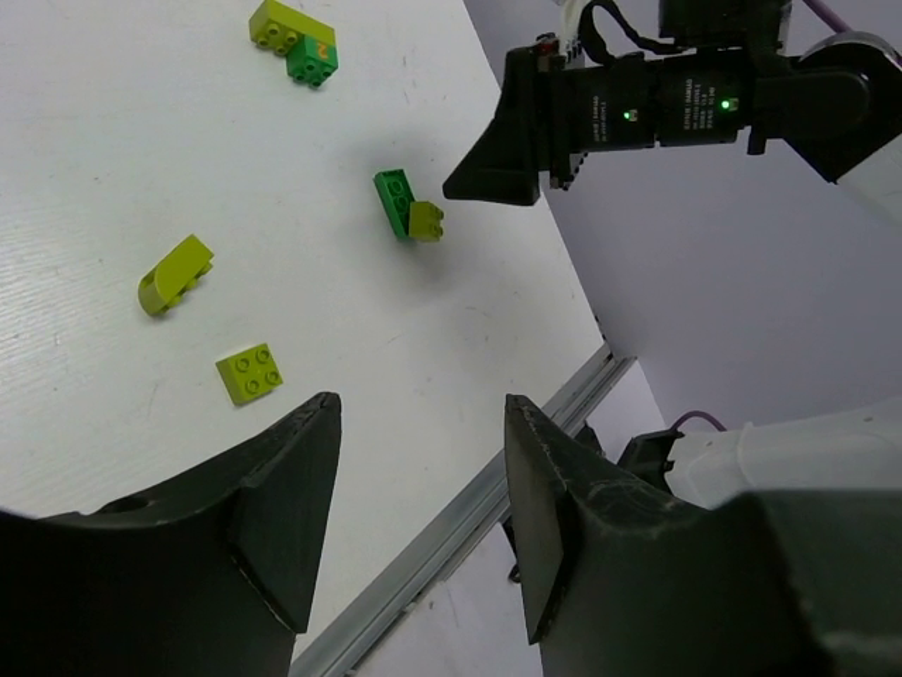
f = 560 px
(1) Would nudging the yellow-green lego at (176,274) rightward in the camera's view give it more room from the green lego at (392,186)?
(A) no
(B) yes
Solution: A
(2) If this photo were flipped upside down, would the yellow-green lego at (176,274) appear above the yellow-green brick at (276,24)?
(A) no
(B) yes
Solution: B
(3) The yellow-green brick at (276,24) would fall on which page of a book spread, right or left, if the image is printed as-is?
(A) right
(B) left
Solution: B
(4) Making a two-panel strip of the yellow-green lego at (176,274) and the green lego at (392,186) arranged as they are in the photo, which panel goes on the right, the green lego at (392,186) or the yellow-green lego at (176,274)?
(A) the green lego
(B) the yellow-green lego
Solution: A
(5) Between saying the yellow-green brick at (276,24) is on the photo's right and saying it is on the photo's left, which is the mistake, the second or the first?
(A) the first
(B) the second
Solution: A
(6) Towing the yellow-green lego at (176,274) and the green lego at (392,186) away from the lens together, is the green lego at (392,186) the trailing one?
(A) yes
(B) no
Solution: B
